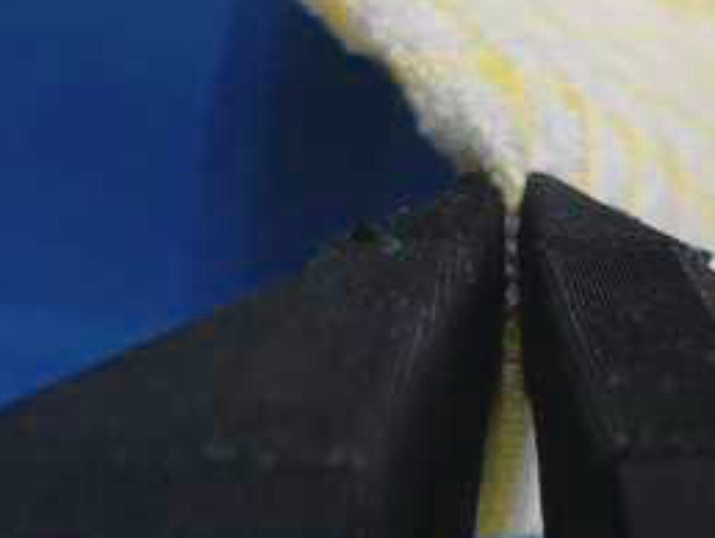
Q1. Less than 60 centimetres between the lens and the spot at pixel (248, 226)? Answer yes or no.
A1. Yes.

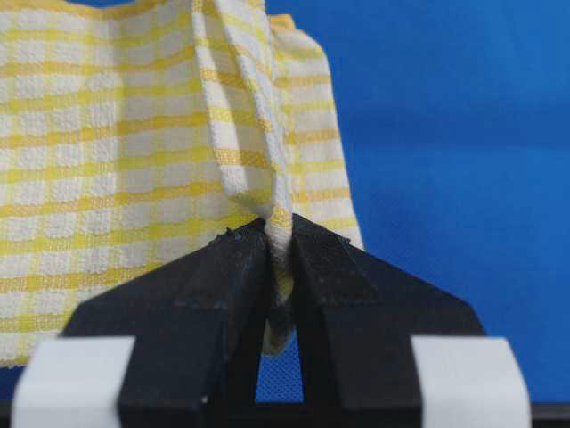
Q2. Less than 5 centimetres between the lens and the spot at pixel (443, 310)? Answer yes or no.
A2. No.

